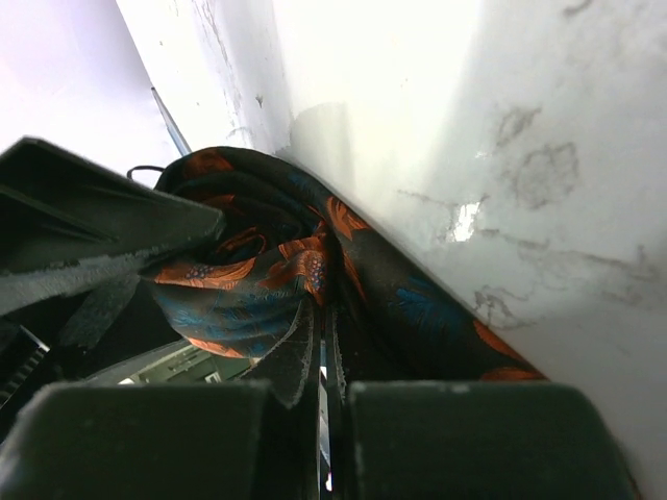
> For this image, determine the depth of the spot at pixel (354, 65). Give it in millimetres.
The spot at pixel (354, 65) sits about 78mm away.
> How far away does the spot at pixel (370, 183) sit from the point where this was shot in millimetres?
Approximately 95mm.
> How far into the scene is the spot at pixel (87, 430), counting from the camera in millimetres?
Around 32mm.
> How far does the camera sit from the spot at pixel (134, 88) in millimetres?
Around 695mm.
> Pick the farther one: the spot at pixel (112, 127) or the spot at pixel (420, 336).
The spot at pixel (112, 127) is deeper.
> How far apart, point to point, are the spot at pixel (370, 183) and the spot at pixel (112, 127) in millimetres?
Best guess: 768mm.
